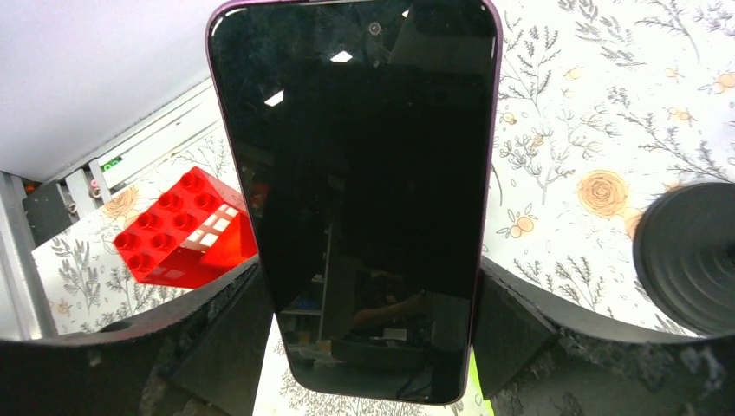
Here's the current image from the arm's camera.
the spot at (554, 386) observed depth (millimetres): 73
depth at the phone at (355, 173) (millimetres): 100
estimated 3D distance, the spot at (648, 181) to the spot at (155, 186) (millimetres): 430
